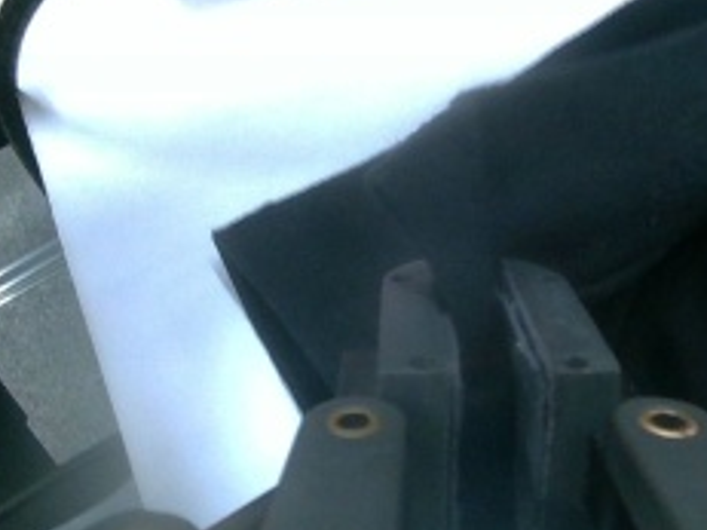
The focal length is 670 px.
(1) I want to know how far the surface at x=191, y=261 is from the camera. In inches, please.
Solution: 8.6 in.
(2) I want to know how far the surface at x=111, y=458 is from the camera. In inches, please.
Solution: 15.7 in.
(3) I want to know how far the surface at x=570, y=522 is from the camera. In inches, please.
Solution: 3.2 in.
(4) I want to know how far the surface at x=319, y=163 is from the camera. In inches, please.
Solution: 9.3 in.
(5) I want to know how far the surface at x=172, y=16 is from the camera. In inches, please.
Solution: 12.7 in.
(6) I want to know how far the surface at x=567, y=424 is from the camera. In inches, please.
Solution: 3.1 in.
